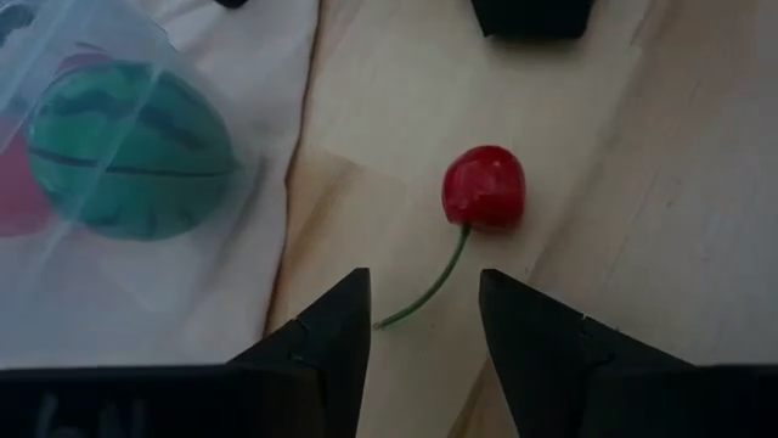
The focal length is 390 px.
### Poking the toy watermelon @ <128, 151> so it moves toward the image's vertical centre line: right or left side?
left

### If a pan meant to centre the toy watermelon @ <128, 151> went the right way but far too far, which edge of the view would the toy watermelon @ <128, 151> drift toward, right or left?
right

